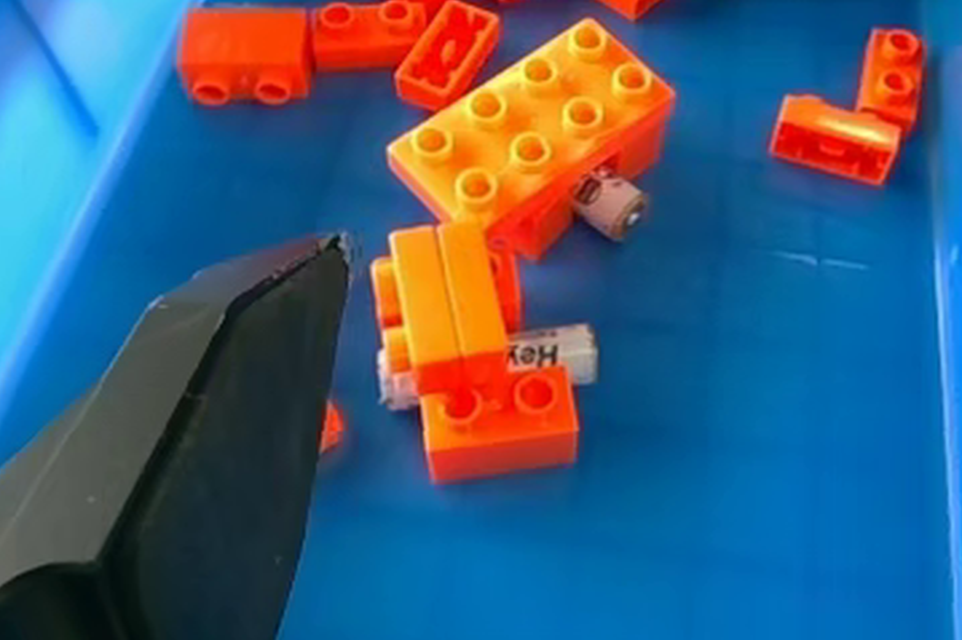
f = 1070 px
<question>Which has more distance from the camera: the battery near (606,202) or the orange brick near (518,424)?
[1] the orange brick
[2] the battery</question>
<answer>2</answer>
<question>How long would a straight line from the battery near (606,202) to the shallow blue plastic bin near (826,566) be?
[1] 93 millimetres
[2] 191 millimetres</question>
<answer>1</answer>
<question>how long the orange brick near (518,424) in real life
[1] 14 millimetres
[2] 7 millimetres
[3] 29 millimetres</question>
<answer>3</answer>
